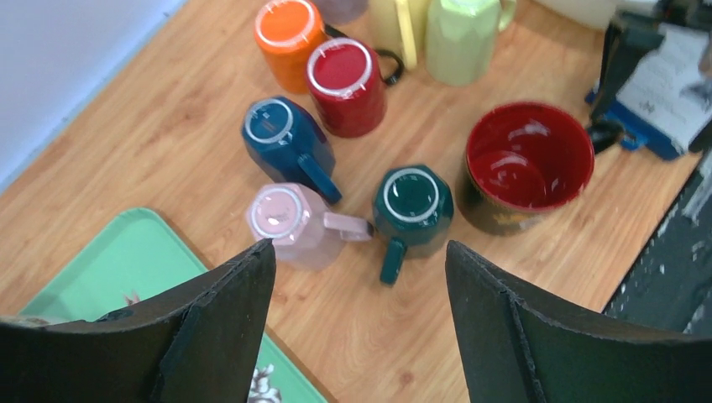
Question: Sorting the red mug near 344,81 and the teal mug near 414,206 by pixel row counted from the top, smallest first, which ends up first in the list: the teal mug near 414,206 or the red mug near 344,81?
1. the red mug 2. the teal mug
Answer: 1.

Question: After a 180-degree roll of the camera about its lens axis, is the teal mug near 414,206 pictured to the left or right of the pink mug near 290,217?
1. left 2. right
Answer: 1.

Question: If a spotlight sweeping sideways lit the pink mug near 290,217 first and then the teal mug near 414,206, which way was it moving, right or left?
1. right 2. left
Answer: 1.

